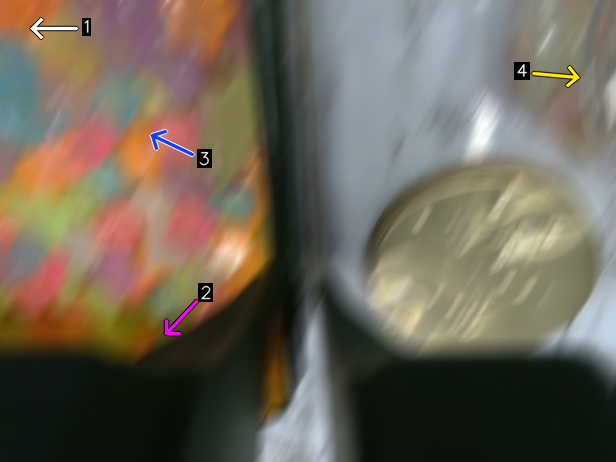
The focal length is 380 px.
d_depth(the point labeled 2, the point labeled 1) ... 50 millimetres
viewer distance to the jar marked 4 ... 97 millimetres
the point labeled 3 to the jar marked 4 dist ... 131 millimetres
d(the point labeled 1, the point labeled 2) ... 127 millimetres
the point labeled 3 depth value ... 134 millimetres
